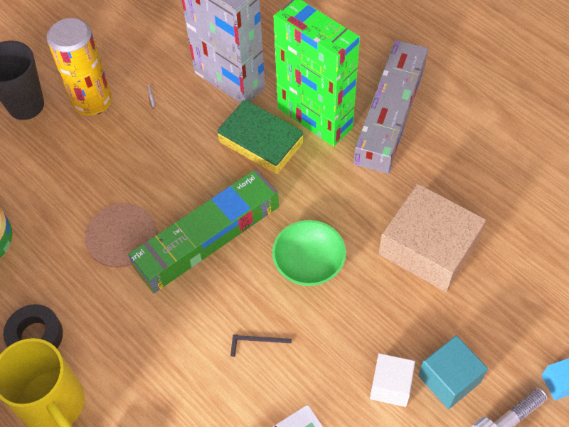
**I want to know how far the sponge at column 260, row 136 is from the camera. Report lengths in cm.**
The sponge at column 260, row 136 lies at roughly 106.2 centimeters from the camera.

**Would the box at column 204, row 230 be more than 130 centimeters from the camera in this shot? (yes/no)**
no

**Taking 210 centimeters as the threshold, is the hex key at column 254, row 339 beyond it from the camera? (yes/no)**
no

